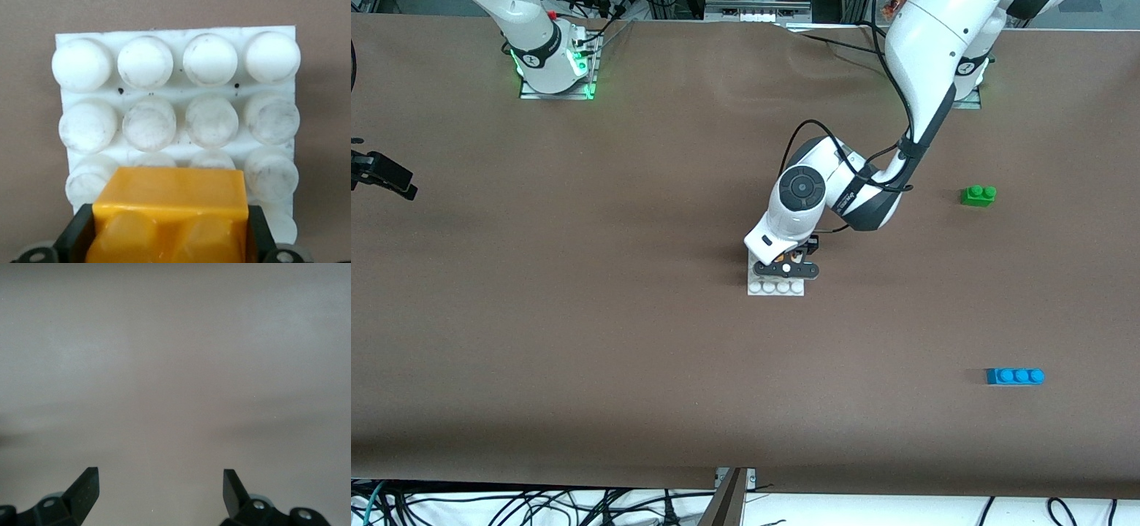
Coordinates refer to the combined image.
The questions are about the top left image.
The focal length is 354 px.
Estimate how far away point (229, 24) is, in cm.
19.5
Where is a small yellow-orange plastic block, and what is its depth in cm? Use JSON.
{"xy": [168, 241], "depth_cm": 13.6}
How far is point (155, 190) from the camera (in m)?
0.15
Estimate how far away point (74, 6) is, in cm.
18.8
